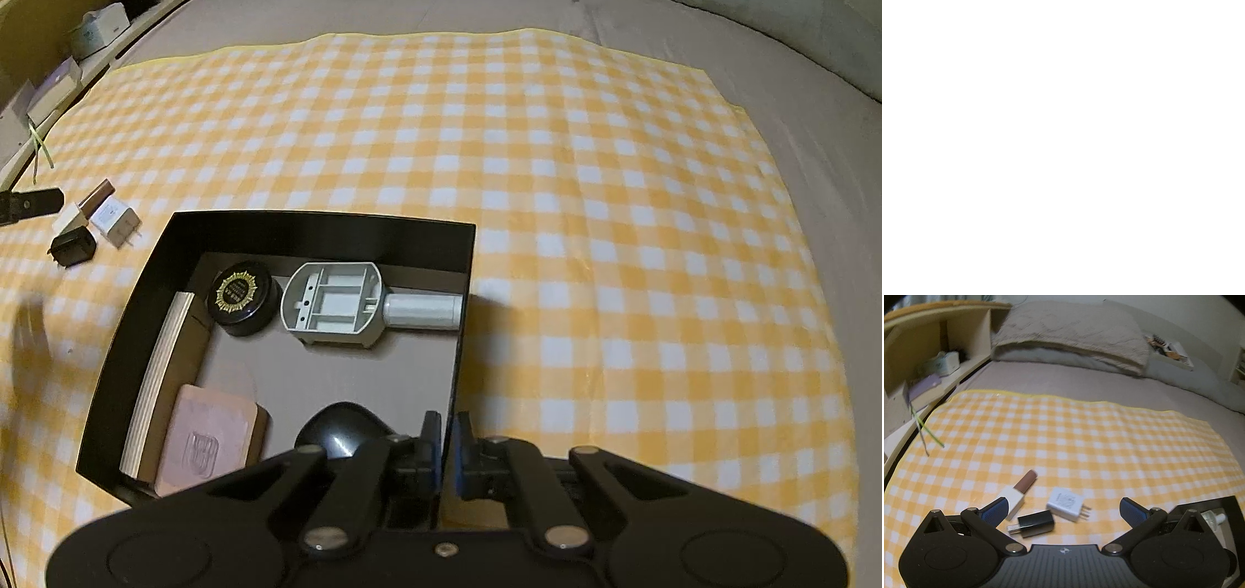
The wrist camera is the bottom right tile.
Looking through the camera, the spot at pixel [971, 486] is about 9.2 inches away.
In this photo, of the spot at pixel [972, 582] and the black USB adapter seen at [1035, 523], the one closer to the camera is the spot at pixel [972, 582].
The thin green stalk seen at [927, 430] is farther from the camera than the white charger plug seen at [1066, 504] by 2.4 inches.
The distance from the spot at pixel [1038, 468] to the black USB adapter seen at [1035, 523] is 4.5 inches.
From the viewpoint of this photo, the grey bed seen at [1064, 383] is 21.5 inches away.
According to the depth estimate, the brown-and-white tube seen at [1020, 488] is 9.4 inches from the camera.
